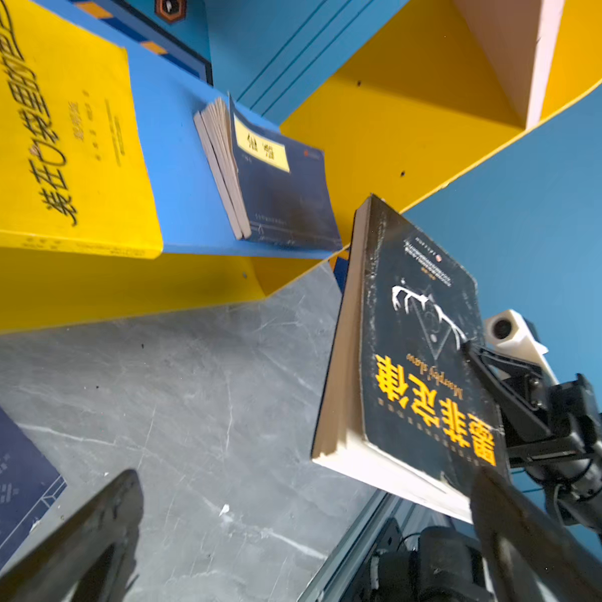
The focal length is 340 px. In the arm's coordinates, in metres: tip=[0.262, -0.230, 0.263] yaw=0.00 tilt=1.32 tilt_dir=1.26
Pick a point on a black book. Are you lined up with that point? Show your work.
Black book: pixel (409, 429)
Spot straight below the gripper: (3, 558)
Gap right in the image: about 0.105 m
Gap up in the image: about 0.048 m
Image right, in the arm's axes = (cos(yaw), sin(yaw)) = (cos(0.00), sin(0.00)) = (1.000, 0.000)
Image up, in the arm's axes = (-sin(yaw), cos(yaw)) = (0.000, 1.000)
Move = gap right * image right + gap up * image up = 0.105 * (1.000, 0.000) + 0.048 * (0.000, 1.000) = (0.105, 0.048) m
Goal = tip + move = (0.262, -0.230) + (0.105, 0.048) = (0.367, -0.182) m
Distance to move = sqrt(0.105^2 + 0.048^2) = 0.115 m
Lined up (within 0.02 m)? 0.115 >= 0.02, so no
